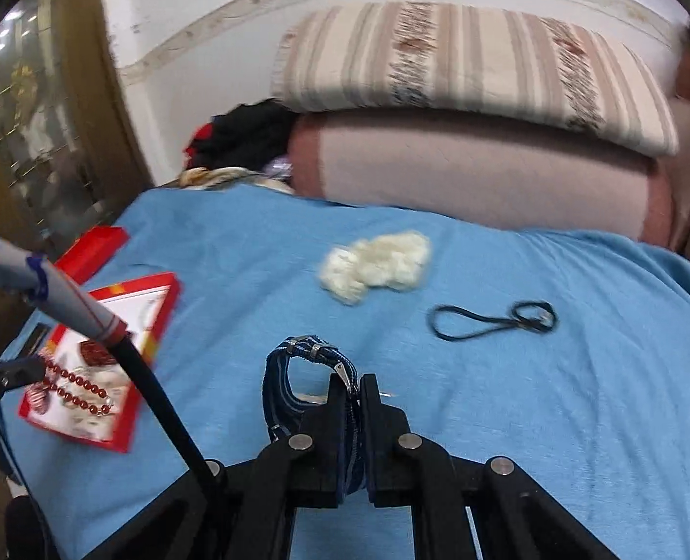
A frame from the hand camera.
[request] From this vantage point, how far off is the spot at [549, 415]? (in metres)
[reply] 0.195 m
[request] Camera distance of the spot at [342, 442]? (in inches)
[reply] 2.9 in
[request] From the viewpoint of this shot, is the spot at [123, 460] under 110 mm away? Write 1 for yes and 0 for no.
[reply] 0
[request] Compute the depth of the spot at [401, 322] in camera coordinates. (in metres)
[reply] 0.302 m
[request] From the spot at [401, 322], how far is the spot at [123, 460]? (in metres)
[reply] 0.337 m
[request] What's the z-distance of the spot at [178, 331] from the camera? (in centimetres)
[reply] 33.5 cm
